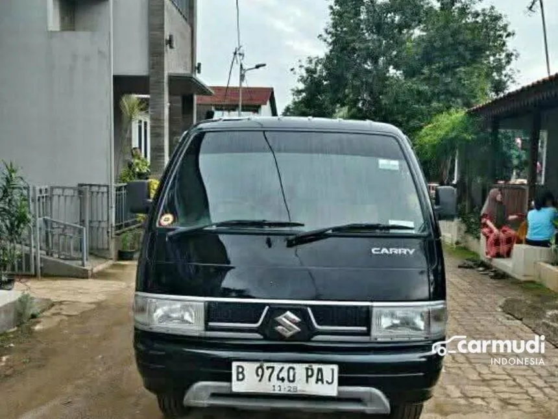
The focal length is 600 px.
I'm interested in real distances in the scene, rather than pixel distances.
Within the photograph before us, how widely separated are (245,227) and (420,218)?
1079mm

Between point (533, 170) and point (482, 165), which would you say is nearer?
point (533, 170)

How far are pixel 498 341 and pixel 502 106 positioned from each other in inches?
254

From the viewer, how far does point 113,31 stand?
11648 mm

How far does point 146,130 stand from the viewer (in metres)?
18.4

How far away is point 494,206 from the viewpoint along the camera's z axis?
39.5 ft

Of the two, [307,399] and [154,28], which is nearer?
[307,399]

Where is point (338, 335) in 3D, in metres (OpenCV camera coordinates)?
(0.32, 0.68, 3.25)

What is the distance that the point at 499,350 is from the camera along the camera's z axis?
579 centimetres

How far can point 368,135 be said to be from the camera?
4090 millimetres

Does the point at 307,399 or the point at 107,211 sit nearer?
the point at 307,399

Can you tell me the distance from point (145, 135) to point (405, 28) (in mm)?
12279

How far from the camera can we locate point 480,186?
548 inches

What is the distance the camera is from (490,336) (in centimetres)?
624

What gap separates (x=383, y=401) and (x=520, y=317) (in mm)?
4362

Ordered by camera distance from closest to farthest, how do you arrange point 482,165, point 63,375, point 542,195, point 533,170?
point 63,375 < point 542,195 < point 533,170 < point 482,165

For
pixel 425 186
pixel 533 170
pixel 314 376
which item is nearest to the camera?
pixel 314 376

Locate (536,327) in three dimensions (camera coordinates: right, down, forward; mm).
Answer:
(2804, 1287, 6559)

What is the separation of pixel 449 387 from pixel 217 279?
243 cm

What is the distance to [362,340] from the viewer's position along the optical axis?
3.26 metres

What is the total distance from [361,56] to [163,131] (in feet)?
48.6

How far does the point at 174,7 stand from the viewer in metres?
13.0

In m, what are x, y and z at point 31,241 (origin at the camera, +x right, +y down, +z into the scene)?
(-3.56, 0.46, 8.65)
